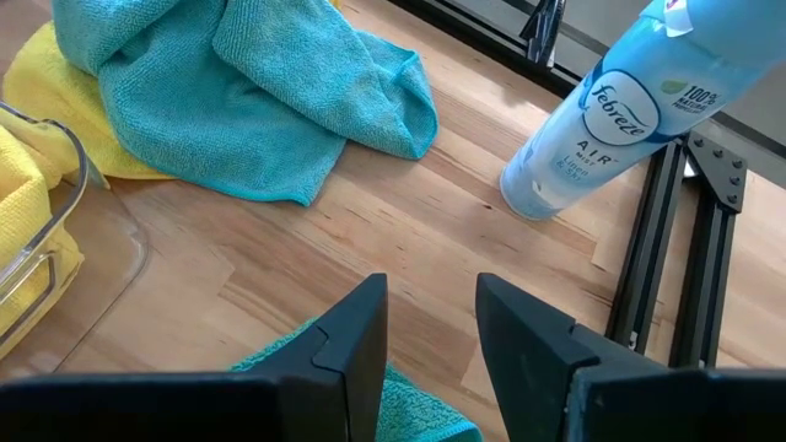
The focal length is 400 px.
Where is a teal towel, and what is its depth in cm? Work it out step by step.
Pixel: (243, 81)
Endpoints: (103, 102), (432, 102)
Span in the image = 432 - 103 = 329 px
True span ≈ 22.6 cm
Distance from the camera = focal length × true span / span in the image = 400 × 22.6 / 329 = 27.5 cm
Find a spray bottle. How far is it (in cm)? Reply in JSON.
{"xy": [700, 47], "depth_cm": 16.4}
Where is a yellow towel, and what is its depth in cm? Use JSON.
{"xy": [37, 149], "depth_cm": 22.6}
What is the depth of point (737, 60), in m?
0.161
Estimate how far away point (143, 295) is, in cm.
25.0
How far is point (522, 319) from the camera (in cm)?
7.6
